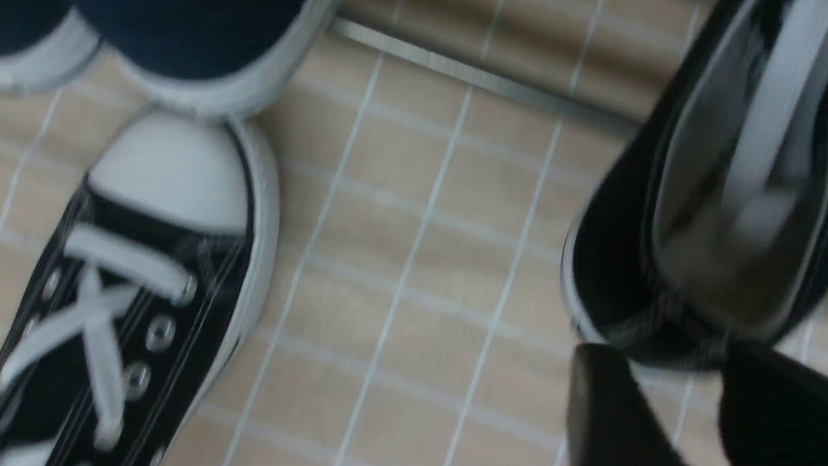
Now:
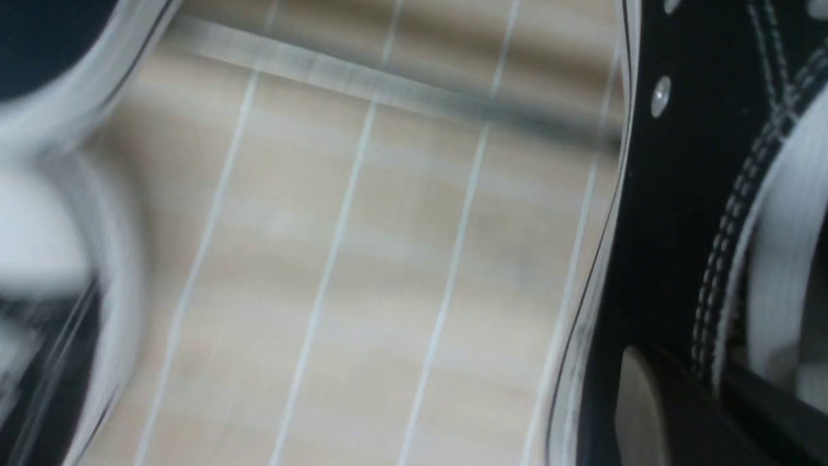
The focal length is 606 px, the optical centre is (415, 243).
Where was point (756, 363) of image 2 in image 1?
moved
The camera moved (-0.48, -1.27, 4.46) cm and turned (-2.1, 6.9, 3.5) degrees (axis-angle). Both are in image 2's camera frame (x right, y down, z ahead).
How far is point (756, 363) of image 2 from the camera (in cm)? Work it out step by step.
Match in image 1: it moved, so can't triangulate
Estimated depth ≈ 10.0 cm
